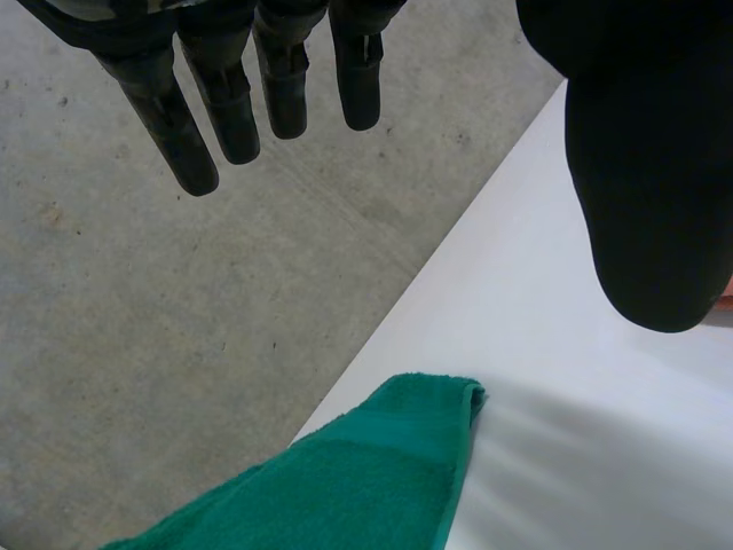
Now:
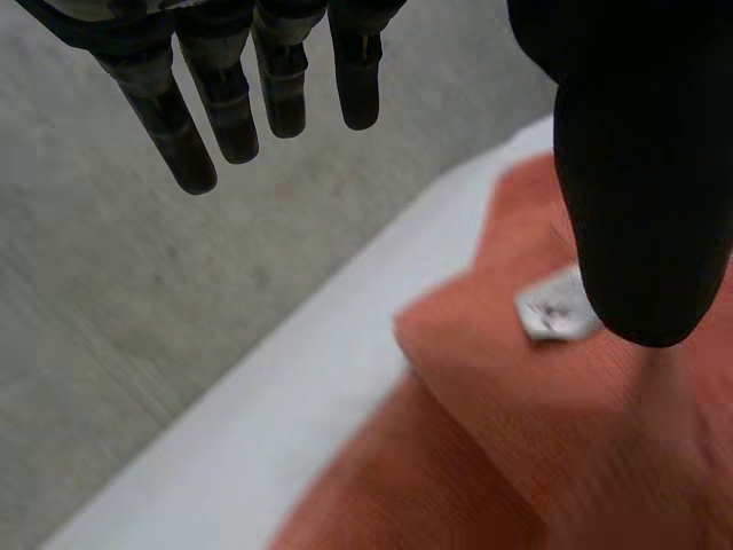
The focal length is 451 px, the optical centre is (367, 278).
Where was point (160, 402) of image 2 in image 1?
[404, 256]
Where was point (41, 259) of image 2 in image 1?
[297, 151]
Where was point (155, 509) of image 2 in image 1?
[454, 309]
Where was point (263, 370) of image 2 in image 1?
[497, 210]
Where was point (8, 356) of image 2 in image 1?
[295, 230]
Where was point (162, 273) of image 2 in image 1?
[383, 148]
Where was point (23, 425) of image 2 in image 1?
[316, 279]
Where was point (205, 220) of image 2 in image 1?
[408, 95]
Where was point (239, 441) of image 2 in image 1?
[514, 250]
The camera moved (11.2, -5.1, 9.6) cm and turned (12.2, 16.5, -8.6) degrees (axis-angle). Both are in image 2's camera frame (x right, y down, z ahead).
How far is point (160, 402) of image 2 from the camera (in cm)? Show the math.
Match in image 1: (404, 256)
Lens distortion: small
Corrected for the turn = (404, 256) rotated by (-12.2, -16.5, 8.6) degrees = (268, 349)
Parallax in x = 268 − 160 = 108 px
Pixels from centre = 268 − 367 = -99 px
Depth = (focal length × move right − pixels from centre × move ahead) ÷ parallax = (451 × 11.2 − (-99) × 9.6) ÷ 108 = (5051.2 − (-950.4)) ÷ 108 = 6001.6 ÷ 108 = 55.6 cm
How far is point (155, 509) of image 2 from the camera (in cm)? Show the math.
Match in image 1: (454, 309)
Lens distortion: small
Corrected for the turn = (454, 309) rotated by (-12.2, -16.5, 8.6) degrees = (311, 411)
Parallax in x = 311 − 155 = 156 px
Pixels from centre = 311 − 367 = -56 px
Depth = (focal length × move right − pixels from centre × move ahead) ÷ parallax = (451 × 11.2 − (-56) × 9.6) ÷ 156 = (5051.2 − (-537.6)) ÷ 156 = 5588.8 ÷ 156 = 35.8 cm
